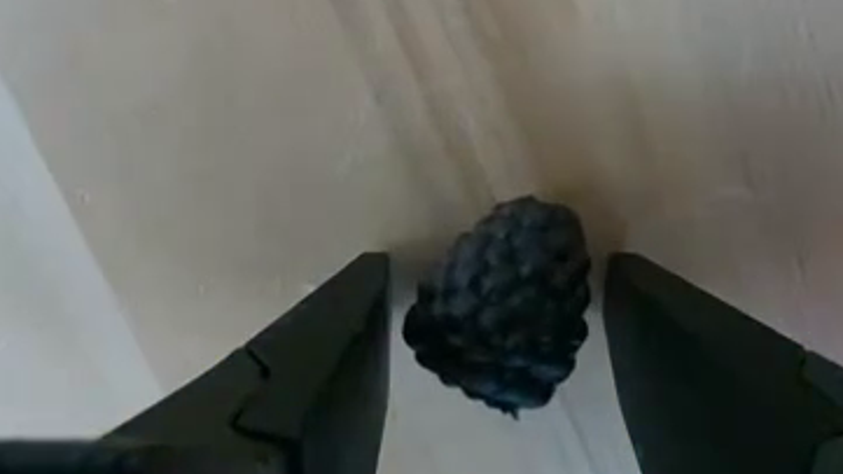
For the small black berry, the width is 0.9 in.
